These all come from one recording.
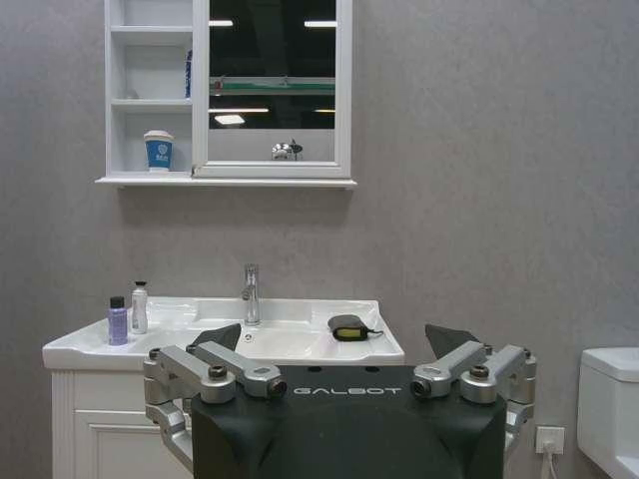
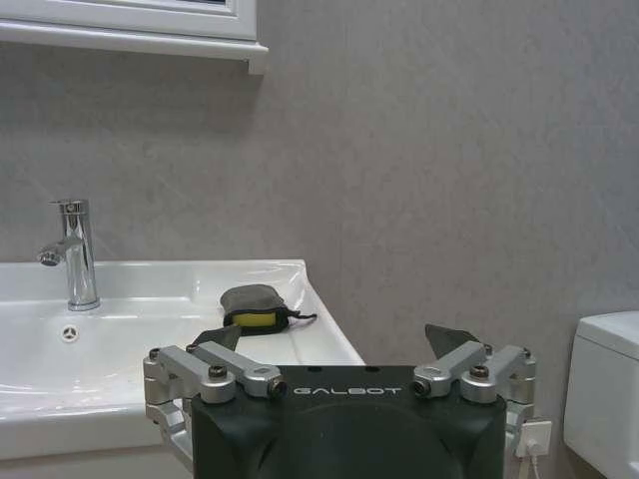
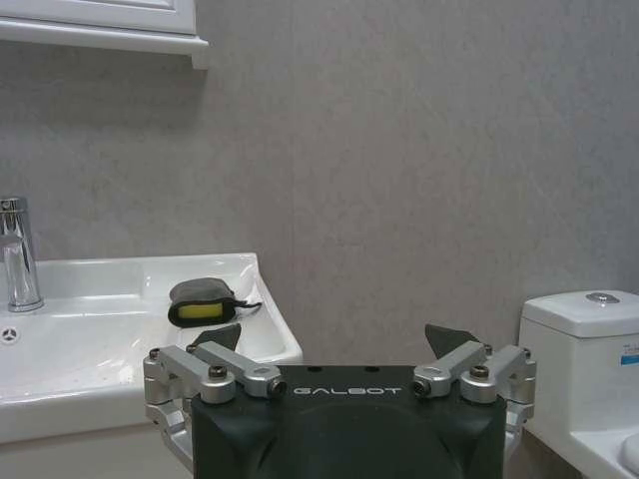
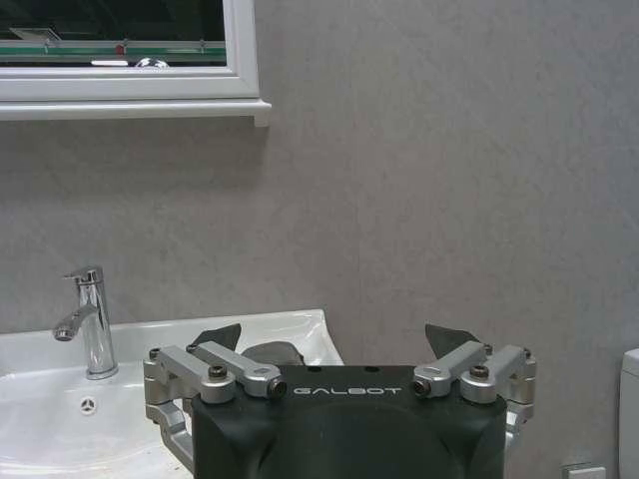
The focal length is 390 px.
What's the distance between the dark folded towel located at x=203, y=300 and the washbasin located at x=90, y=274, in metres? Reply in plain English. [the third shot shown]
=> Around 0.3 m, point to point.
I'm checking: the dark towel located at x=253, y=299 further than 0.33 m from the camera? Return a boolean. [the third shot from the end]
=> True
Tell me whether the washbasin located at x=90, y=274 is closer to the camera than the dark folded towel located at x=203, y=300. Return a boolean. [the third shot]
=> False
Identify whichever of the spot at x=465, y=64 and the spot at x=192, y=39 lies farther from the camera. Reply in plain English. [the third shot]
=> Farther: the spot at x=465, y=64
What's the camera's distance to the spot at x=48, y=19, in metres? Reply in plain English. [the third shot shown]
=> The spot at x=48, y=19 sits about 0.6 m away.
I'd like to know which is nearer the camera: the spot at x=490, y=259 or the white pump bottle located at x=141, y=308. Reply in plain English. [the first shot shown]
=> the white pump bottle located at x=141, y=308
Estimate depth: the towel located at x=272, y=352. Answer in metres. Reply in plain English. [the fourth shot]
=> Roughly 0.6 m.
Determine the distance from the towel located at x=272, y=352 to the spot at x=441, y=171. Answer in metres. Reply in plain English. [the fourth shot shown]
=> Roughly 0.5 m.
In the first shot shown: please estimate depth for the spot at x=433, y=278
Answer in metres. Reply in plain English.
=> It's about 1.3 m away.
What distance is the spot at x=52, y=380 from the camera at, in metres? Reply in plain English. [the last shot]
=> The camera is 0.7 m from the spot at x=52, y=380.
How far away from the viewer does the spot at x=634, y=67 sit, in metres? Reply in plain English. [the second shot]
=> I'd estimate 0.9 m.
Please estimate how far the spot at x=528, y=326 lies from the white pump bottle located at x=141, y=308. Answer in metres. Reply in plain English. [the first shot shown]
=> Approximately 1.2 m.
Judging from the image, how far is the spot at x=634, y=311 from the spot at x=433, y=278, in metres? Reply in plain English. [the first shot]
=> They're about 0.7 m apart.
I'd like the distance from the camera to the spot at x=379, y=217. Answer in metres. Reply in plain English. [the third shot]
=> Maybe 0.9 m.
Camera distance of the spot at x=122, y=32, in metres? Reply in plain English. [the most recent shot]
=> Its depth is about 0.6 m.
